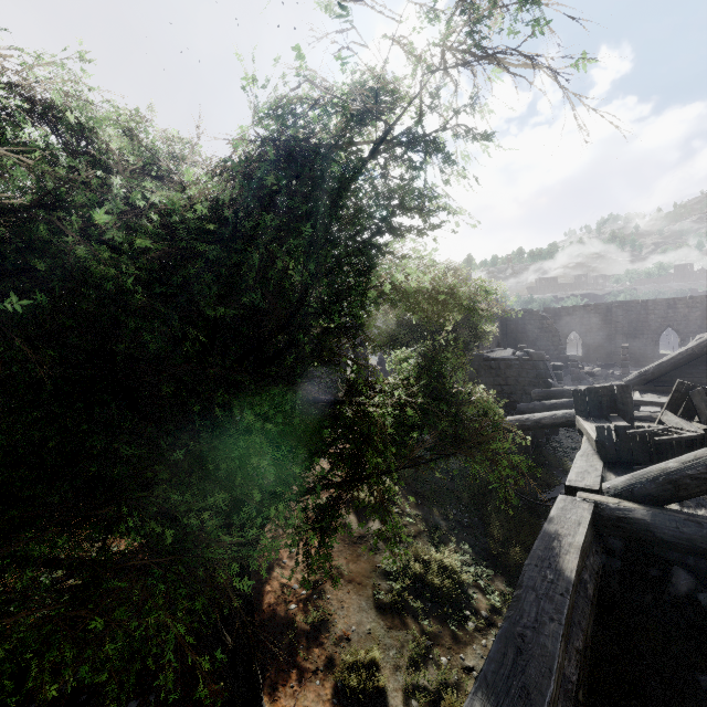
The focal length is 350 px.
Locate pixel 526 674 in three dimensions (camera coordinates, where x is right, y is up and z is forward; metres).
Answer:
(1.11, -2.05, 2.26)

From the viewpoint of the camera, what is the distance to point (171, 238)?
13.8 feet

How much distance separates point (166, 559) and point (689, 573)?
32.4 feet

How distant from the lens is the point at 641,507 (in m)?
4.10

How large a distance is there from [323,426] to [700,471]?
13.6 ft

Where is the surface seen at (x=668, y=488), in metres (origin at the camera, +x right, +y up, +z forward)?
(3.58, -1.54, 4.02)

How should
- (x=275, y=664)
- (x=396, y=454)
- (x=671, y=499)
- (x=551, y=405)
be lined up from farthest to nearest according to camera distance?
1. (x=551, y=405)
2. (x=275, y=664)
3. (x=671, y=499)
4. (x=396, y=454)

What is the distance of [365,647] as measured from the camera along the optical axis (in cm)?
558

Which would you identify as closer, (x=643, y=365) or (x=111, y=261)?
(x=111, y=261)

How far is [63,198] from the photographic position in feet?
6.86

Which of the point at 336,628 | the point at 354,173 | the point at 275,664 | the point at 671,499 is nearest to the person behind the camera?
the point at 354,173

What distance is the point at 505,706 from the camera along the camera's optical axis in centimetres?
210

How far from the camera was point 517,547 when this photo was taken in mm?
7820

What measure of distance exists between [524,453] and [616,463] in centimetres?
622

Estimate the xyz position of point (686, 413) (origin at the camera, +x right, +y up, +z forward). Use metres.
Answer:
(6.57, -1.19, 6.97)

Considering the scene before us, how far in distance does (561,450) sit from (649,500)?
11076 millimetres

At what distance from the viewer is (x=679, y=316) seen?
35.4 meters

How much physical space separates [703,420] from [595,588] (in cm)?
465

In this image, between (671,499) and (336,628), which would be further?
(336,628)

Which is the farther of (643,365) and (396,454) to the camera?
(643,365)

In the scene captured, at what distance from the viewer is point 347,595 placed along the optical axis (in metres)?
6.38

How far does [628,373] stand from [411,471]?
90.7 ft

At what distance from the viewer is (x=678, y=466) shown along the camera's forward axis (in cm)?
400
